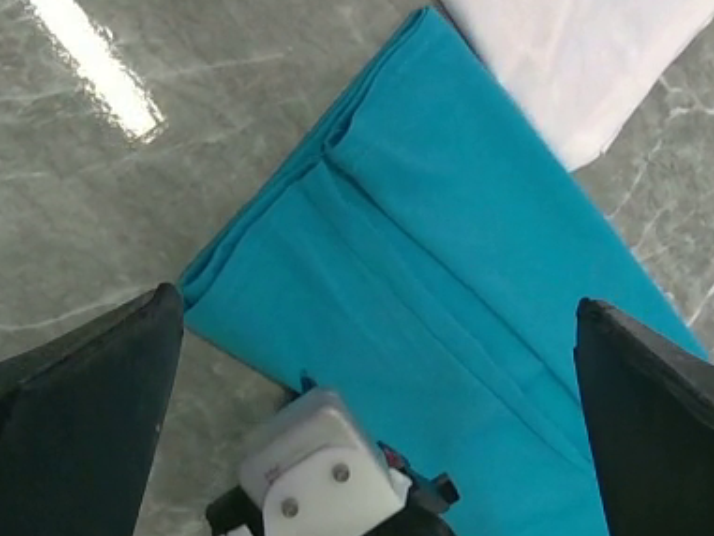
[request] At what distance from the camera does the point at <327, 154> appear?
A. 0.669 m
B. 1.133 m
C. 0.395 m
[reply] C
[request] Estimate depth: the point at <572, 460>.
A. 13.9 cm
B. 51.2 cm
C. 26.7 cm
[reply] B
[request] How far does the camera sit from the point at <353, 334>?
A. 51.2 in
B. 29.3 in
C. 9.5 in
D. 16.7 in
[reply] D
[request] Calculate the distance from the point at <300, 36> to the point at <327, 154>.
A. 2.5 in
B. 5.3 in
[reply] A
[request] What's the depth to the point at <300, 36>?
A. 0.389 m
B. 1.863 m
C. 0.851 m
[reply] A
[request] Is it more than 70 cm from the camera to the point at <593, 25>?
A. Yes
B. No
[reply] B
